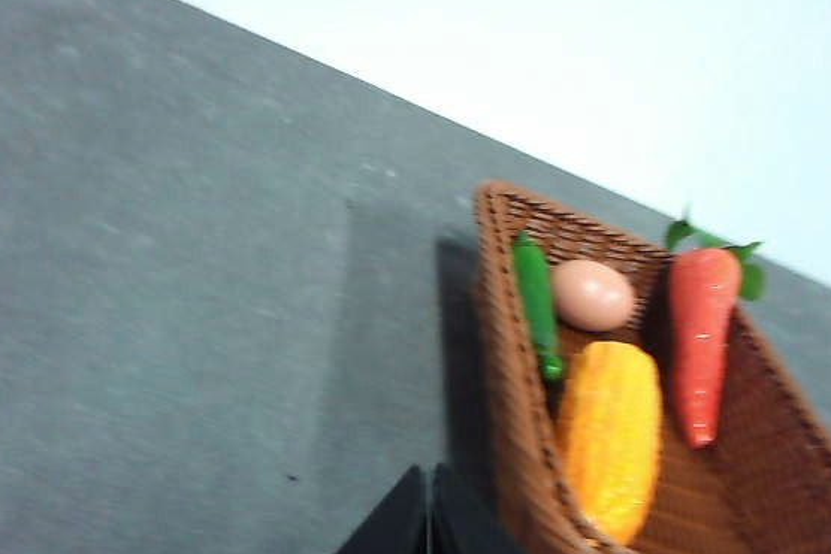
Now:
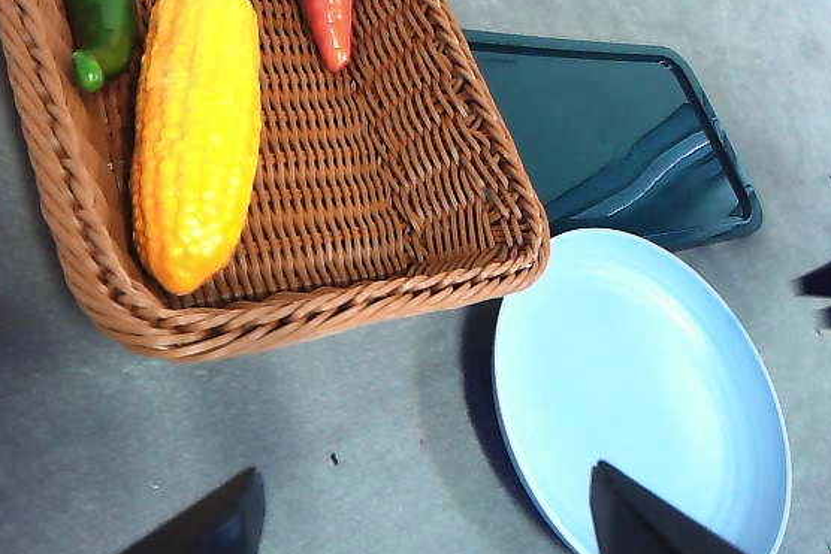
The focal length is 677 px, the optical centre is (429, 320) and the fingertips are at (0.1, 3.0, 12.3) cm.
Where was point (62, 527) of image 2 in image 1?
out of view
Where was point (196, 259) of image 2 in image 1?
[612, 521]
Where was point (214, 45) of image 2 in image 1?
[636, 380]
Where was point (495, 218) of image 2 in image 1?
out of view
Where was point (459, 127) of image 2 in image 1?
out of view
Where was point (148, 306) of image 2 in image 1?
[592, 528]
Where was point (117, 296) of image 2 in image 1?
[566, 511]
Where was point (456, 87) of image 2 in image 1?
[827, 475]
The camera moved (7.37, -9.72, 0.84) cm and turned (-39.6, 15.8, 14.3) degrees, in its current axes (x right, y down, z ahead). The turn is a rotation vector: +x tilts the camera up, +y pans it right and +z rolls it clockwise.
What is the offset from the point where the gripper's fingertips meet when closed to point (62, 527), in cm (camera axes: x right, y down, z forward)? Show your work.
Same point in image 1: out of view, so can't triangulate
Estimated depth ≈ 24.0 cm
Right of the camera = (x − centre x) × depth / focal length = (62 − 429) × 24.0 / 677 = -13.0 cm
Down from the camera = (y − centre y) × depth / focal length = (527 − 320) × 24.0 / 677 = 7.3 cm
Offset = (right, down, depth) − fingertips = (-13.0, 7.3, 24.0) − (0.1, 3.0, 12.3) = (-13.1, 4.3, 11.7) cm
Is that point where the fingertips would close? no
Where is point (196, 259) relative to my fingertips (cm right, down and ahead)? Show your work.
Same point in image 1: (612, 521)
Lens distortion: small
Corrected for the turn = (612, 521) rotated by (39.6, -15.8, -14.3) degrees = (403, 5)
Shift in y = 5 − 259 = -254 px
Pixels from centre = 5 − 320 = -315 px
Depth = (focal length × move down − pixels from centre × move ahead) / shift = (677 × (-9.72) − (-315) × 0.84) / (-254) = (-6580.44 − (-264.6)) / (-254) = -6315.84 / (-254) = 24.9 cm
Right of the camera = (x − centre x) × depth / focal length = (196 − 429) × 24.9 / 677 = -8.6 cm
Down from the camera = (y − centre y) × depth / focal length = (259 − 320) × 24.9 / 677 = -2.2 cm
Offset = (right, down, depth) − fingertips = (-8.6, -2.2, 24.9) − (0.1, 3.0, 12.3) = (-8.7, -5.2, 12.6) cm
Is that point where the fingertips would close? no
